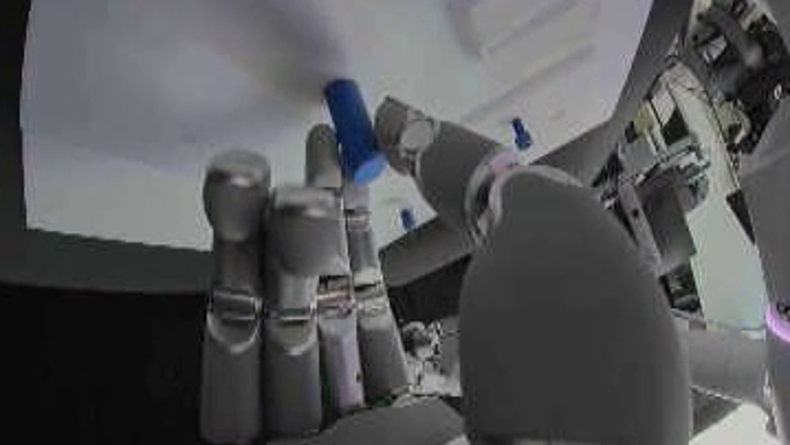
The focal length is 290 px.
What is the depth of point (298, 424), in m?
0.08
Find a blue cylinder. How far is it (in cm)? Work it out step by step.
Position in the image: (359, 153)
Edges: (335, 80), (370, 180)
Size in pixels = sqrt((370 - 335)**2 + (180 - 80)**2) = 106 px
Actual size ~ 4.0 cm
Distance = focal length * actual size / size in pixels = 290 * 4.0 / 106 = 10.9 cm
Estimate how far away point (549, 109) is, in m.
0.22
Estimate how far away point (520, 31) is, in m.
0.14
